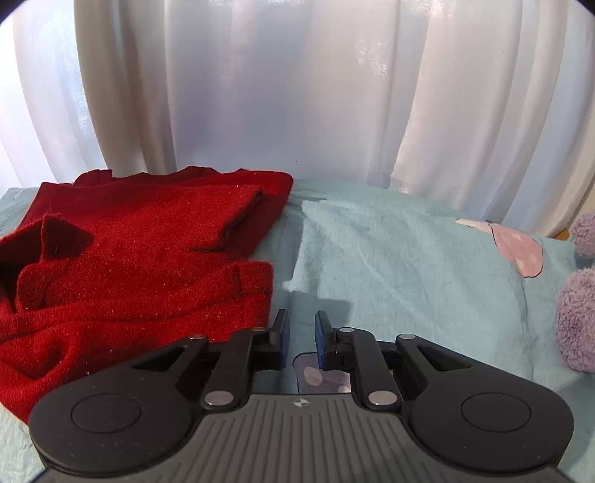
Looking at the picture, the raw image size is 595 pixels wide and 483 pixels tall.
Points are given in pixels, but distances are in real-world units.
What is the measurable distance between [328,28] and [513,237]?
0.356m

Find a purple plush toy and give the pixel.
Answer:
(575, 320)

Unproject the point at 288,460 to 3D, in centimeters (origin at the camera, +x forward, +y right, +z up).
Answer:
(4.0, -0.2, -3.7)

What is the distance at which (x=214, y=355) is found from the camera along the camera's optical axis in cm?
8.3

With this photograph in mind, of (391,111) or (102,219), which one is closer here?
(102,219)

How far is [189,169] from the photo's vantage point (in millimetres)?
384

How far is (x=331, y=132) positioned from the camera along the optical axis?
36.9 centimetres

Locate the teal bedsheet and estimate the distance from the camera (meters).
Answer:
(391,268), 0.256 meters

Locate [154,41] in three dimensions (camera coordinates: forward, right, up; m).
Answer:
(0.270, -0.212, 0.306)

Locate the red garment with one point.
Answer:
(130, 260)

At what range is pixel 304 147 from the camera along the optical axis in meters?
0.390

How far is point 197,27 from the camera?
0.860ft

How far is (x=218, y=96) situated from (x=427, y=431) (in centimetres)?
42.2

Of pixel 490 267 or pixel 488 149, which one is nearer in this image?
pixel 490 267

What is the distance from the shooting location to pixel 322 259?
0.873 feet

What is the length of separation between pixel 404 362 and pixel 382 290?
16.7 cm

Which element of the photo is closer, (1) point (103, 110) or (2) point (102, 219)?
(2) point (102, 219)

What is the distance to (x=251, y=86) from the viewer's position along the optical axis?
33.0 cm

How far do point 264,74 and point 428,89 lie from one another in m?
0.221

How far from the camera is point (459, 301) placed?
8.59 inches
